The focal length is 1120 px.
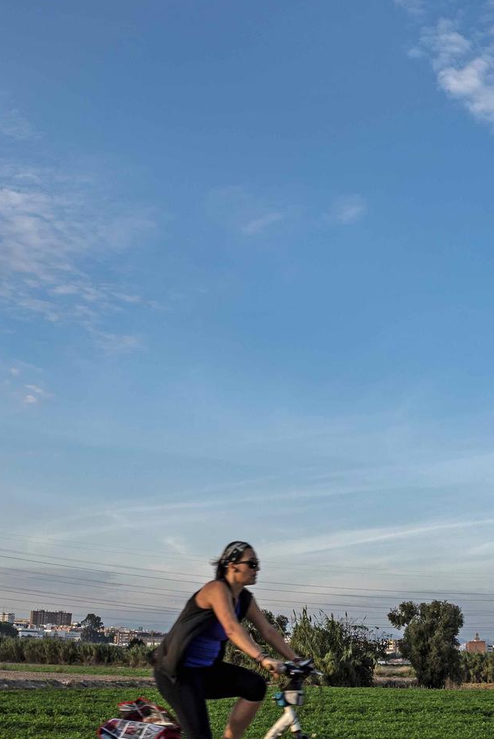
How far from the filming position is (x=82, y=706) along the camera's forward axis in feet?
102

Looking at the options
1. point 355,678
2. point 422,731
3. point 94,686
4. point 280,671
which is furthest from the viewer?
point 355,678

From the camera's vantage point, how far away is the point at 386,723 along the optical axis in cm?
2765

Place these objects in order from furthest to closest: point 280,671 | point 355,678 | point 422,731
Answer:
point 355,678
point 422,731
point 280,671

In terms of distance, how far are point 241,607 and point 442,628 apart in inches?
2407

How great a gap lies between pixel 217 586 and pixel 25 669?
2273 inches

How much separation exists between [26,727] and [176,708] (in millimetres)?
16942

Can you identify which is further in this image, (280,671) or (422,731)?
(422,731)

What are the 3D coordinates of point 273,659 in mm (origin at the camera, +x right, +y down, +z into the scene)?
(164, 1653, 6546)

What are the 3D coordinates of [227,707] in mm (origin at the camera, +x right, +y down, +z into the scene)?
(-539, 10345, 35371)

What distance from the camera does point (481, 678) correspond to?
66841 millimetres

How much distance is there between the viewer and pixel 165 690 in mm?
6796

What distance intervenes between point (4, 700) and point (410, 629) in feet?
122

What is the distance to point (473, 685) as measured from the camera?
64.4m

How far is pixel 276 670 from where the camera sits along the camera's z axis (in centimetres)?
636

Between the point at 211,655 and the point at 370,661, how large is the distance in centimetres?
5104

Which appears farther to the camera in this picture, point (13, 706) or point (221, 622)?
point (13, 706)

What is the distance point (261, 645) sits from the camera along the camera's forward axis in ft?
23.3

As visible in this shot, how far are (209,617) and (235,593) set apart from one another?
20 cm

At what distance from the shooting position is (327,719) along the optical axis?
93.4 ft

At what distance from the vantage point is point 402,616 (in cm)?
7354

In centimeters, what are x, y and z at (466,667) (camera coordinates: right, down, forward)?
(1295, 1745, 6605)

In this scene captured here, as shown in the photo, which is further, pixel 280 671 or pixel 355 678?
pixel 355 678
